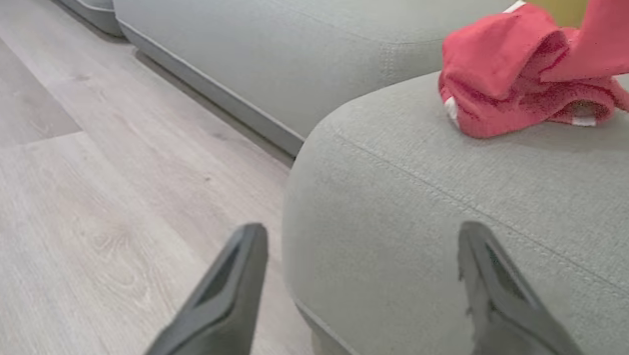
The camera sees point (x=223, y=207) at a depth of 960 mm.
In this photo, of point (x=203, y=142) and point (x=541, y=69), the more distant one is point (x=203, y=142).
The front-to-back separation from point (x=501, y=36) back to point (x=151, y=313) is 333 mm.
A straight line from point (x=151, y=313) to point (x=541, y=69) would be 615 mm long.
